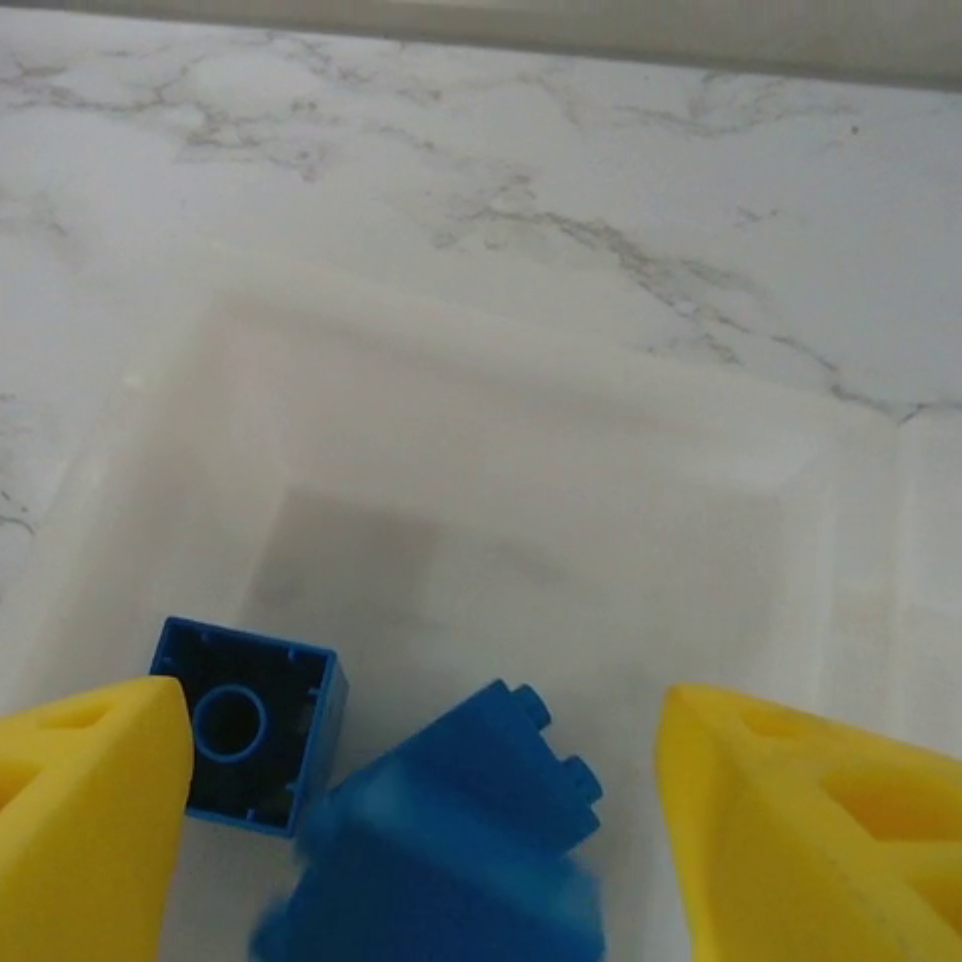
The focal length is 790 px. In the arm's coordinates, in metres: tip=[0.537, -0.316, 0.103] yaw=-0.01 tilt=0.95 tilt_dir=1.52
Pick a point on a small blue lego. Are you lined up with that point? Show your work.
Small blue lego: at (411, 880)
Spot straight below the gripper: (408, 759)
Offset right in the image ≈ 0.000 m
Offset up in the image ≈ -0.019 m
Image right, in the arm's axes = (cos(yaw), sin(yaw)) = (cos(-0.01), sin(-0.01)) = (1.000, -0.010)
Image up, in the arm's axes = (-sin(yaw), cos(yaw)) = (0.010, 1.000)
Move = offset right · image right + offset up · image up = 0.000 · (1.000, -0.010) + (-0.019) · (0.010, 1.000) = (0.000, -0.019) m
Goal = tip + move = (0.537, -0.316) + (0.000, -0.019) = (0.537, -0.335) m
Distance to move = √(0.000² + (-0.019)²) = 0.019 m
Lined up (within 0.02 m)? 0.019 < 0.02, so yes
